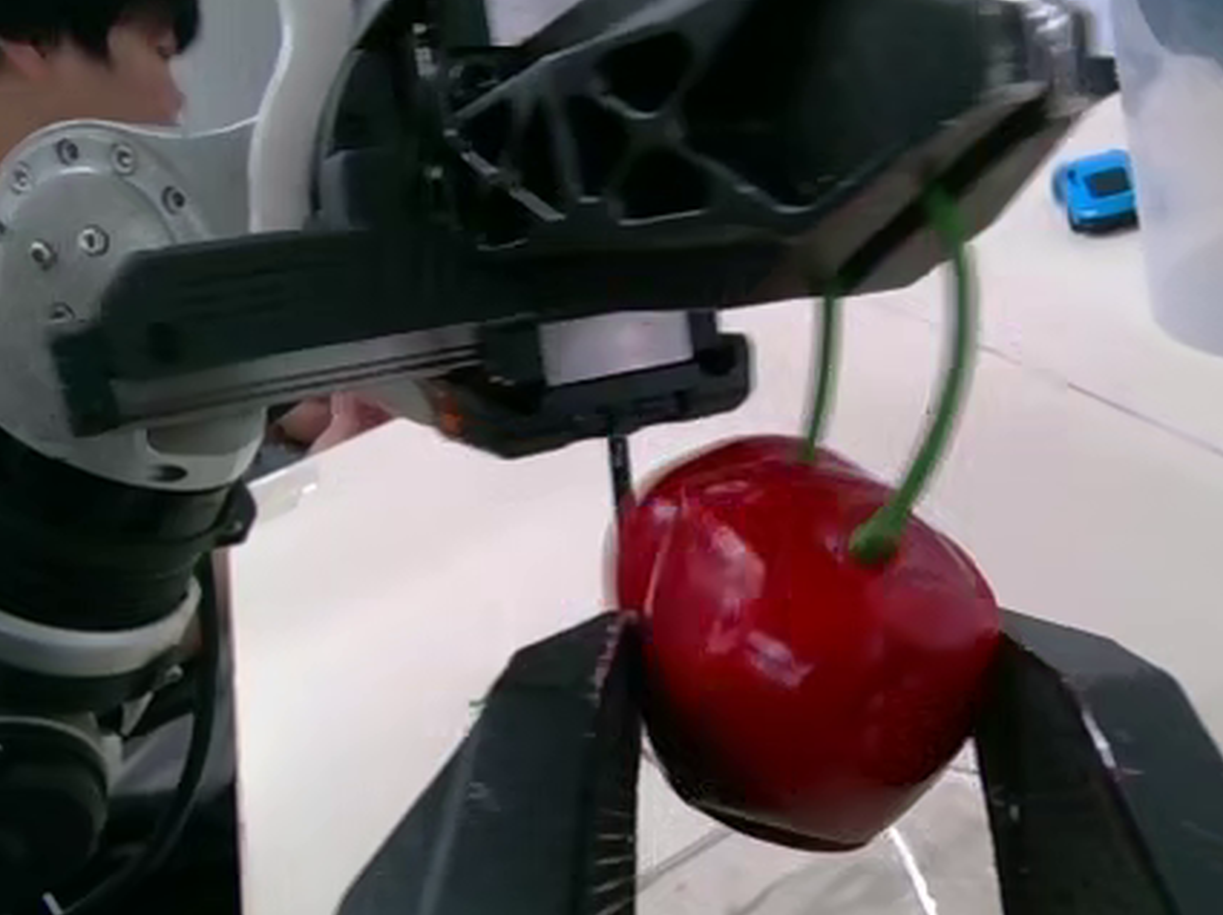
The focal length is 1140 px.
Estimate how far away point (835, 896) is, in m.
0.308
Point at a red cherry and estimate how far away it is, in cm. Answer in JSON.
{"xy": [818, 674], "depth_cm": 8.1}
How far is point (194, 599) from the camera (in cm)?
27.2
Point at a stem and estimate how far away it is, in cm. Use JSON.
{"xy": [876, 539], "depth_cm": 8.5}
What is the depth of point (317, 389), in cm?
11.5
